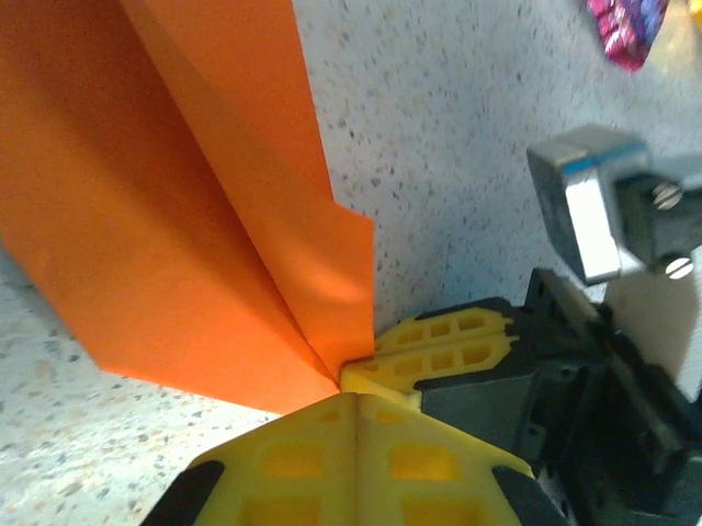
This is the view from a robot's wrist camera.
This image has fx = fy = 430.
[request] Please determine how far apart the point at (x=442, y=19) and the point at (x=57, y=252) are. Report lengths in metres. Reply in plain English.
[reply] The distance from the point at (x=442, y=19) to the point at (x=57, y=252) is 0.173 m.
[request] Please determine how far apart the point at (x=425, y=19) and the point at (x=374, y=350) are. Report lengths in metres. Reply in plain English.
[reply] The distance from the point at (x=425, y=19) to the point at (x=374, y=350) is 0.139 m.
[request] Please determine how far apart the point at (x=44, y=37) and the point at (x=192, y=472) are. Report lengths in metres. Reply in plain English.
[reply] The distance from the point at (x=44, y=37) to the point at (x=192, y=472) is 0.110 m.
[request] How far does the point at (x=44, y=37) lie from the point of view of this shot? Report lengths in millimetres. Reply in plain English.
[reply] Seen from the camera, the point at (x=44, y=37) lies at a depth of 105 mm.
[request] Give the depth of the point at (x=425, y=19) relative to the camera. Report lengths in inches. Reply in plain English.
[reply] The point at (x=425, y=19) is at a depth of 7.0 in.
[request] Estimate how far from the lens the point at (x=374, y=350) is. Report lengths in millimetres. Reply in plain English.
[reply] The point at (x=374, y=350) sits 166 mm from the camera.
